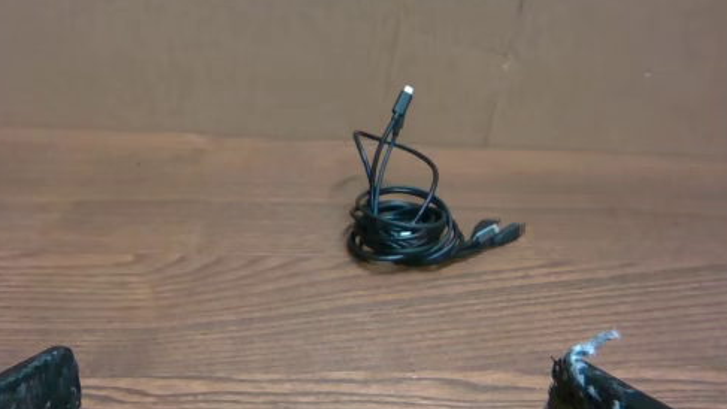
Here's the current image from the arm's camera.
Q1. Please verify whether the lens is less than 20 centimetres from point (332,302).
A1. no

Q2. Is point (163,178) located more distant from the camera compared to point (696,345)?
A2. yes

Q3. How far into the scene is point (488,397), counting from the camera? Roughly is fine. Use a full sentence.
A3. Seen from the camera, point (488,397) lies at a depth of 31 centimetres.

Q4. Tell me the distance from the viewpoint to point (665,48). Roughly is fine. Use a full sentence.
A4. Point (665,48) sits 64 centimetres from the camera.

